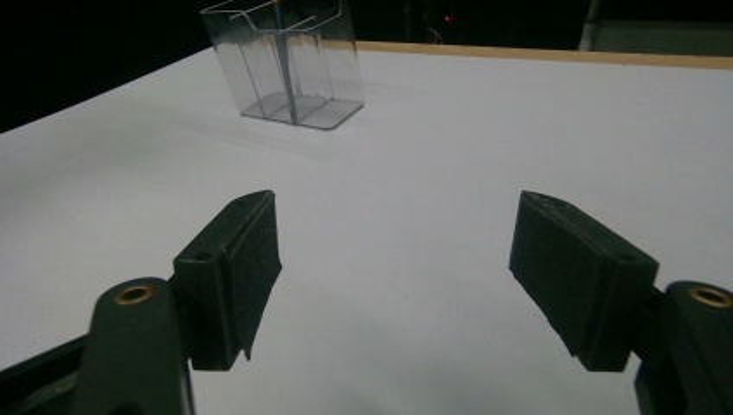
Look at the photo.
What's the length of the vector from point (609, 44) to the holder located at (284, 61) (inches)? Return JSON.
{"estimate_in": 62.5}
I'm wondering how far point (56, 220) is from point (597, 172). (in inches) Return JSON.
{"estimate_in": 14.9}
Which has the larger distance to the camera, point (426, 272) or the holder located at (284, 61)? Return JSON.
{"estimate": "holder located at (284, 61)"}
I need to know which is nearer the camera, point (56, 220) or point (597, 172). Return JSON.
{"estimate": "point (597, 172)"}
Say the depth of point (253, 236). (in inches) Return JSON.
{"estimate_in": 3.2}
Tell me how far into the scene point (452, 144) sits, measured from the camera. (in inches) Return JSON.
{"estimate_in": 11.1}
